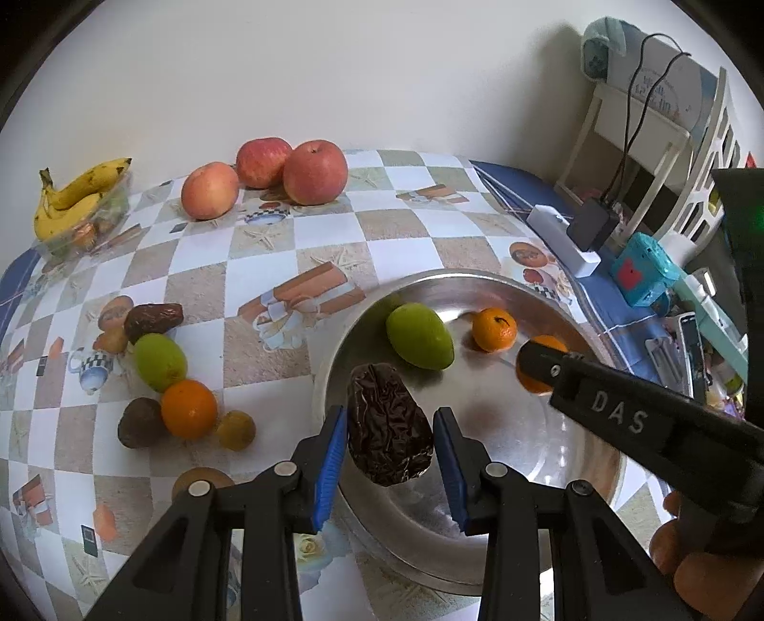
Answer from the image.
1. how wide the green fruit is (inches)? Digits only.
1.5
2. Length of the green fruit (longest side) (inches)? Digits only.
2.1
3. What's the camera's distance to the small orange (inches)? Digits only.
8.2
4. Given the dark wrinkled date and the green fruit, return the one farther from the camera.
green fruit
